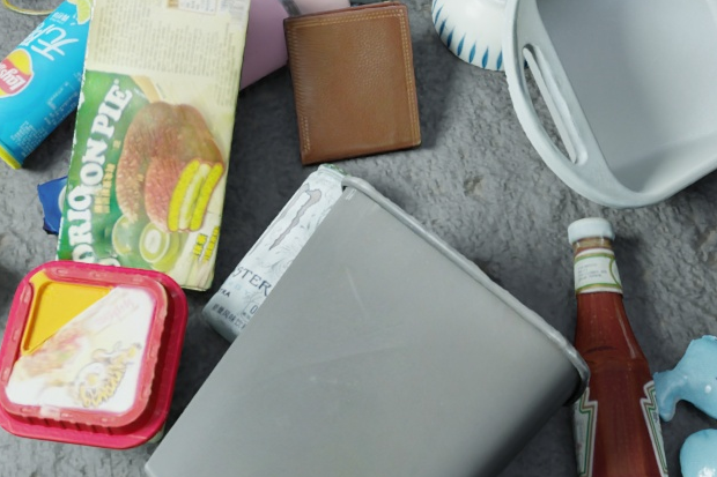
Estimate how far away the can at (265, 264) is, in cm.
79.5
